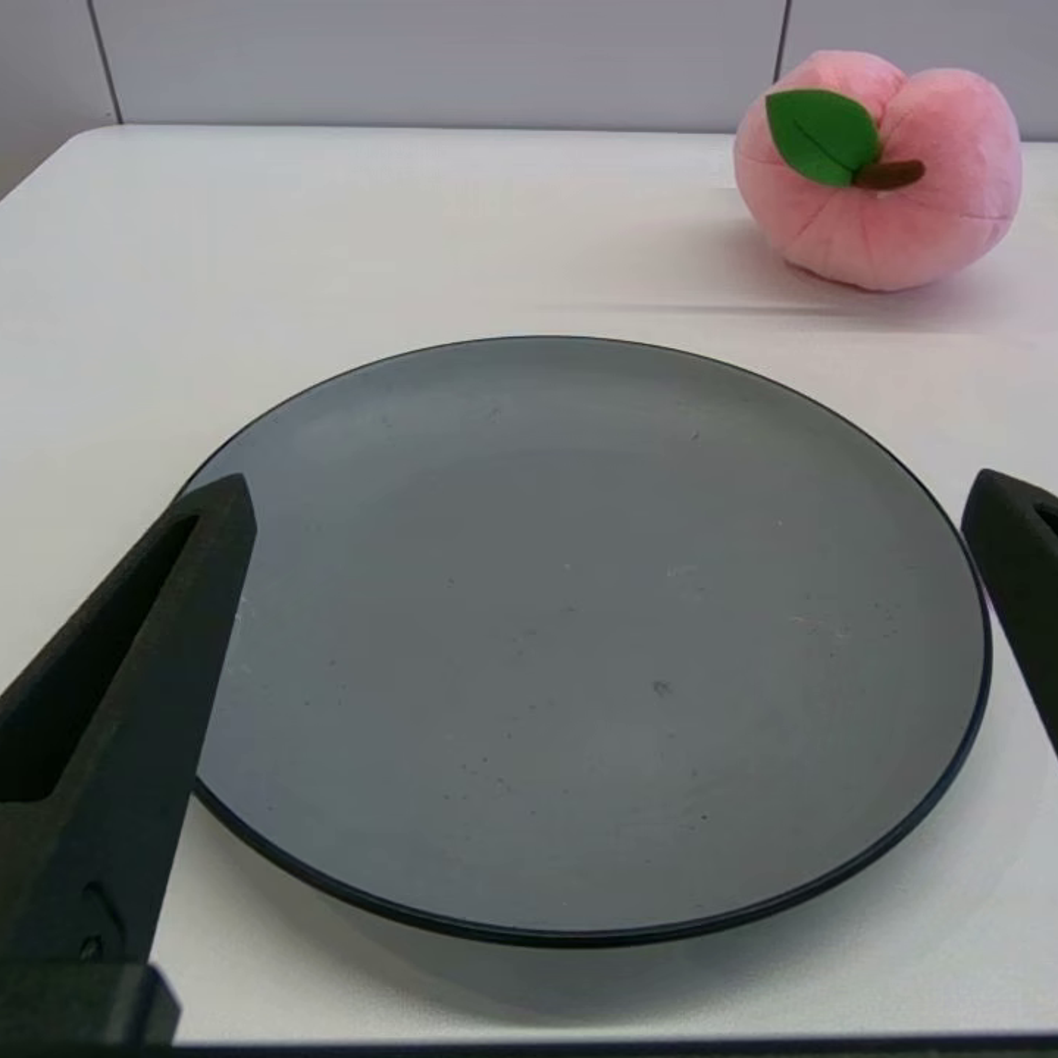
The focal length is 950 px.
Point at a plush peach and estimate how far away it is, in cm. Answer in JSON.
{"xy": [879, 237], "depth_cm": 38.6}
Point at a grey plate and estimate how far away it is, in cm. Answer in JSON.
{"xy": [604, 688], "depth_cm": 24.4}
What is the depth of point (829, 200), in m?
0.385
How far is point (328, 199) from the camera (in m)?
0.502
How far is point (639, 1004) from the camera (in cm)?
19.0
